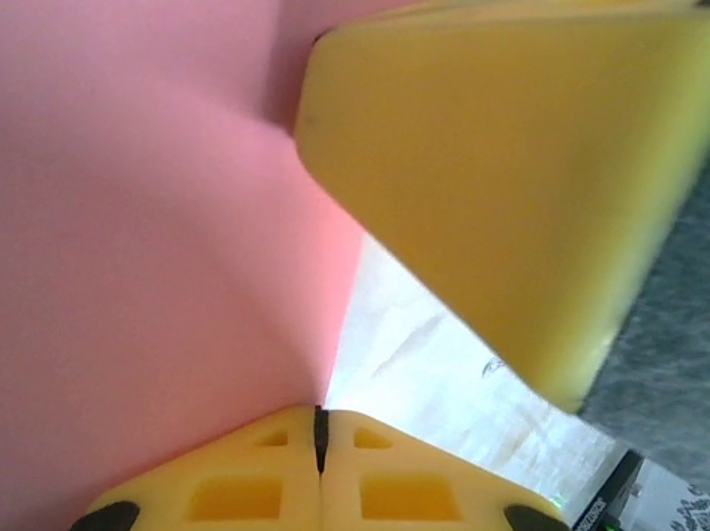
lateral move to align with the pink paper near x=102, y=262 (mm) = 22 left
